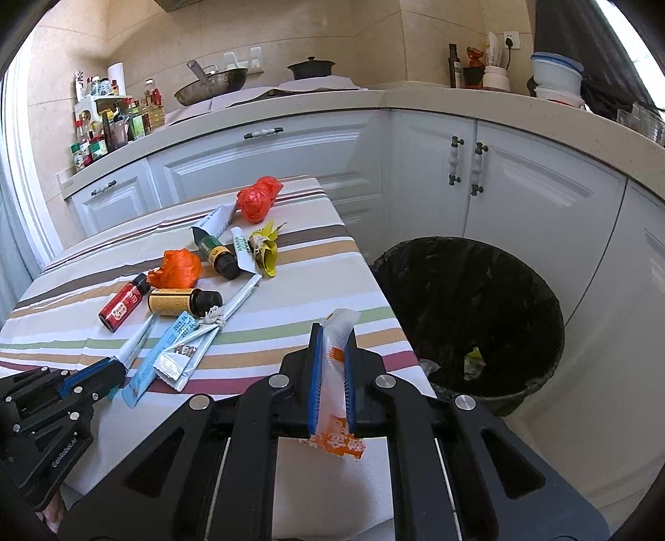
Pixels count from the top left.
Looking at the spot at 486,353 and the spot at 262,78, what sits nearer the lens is the spot at 486,353.
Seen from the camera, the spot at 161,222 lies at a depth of 0.390 m.
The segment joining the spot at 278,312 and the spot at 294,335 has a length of 0.028 m.
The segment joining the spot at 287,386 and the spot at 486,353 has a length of 0.427 m.
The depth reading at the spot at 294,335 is 0.172 m.
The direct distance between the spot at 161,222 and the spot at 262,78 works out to 1.046 m.
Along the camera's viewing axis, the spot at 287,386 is 0.076 m out.
